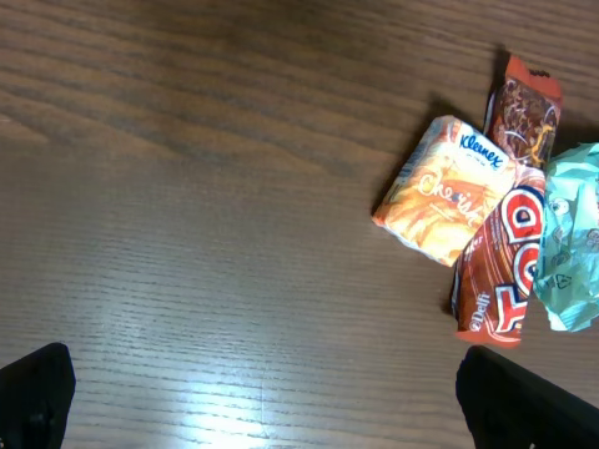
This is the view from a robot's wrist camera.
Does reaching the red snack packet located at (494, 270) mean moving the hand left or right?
Right.

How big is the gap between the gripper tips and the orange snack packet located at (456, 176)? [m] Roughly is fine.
0.18 m.

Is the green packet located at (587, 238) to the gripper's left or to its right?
Right.

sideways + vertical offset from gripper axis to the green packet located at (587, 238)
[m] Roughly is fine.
Right: 0.19 m / down: 0.04 m.

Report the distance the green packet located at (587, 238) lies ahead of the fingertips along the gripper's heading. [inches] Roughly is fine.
5 in.

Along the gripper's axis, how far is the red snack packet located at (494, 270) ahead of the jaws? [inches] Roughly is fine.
5 in.

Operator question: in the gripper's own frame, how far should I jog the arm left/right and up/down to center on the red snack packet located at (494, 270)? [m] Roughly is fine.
Right: 0.14 m / down: 0.06 m.

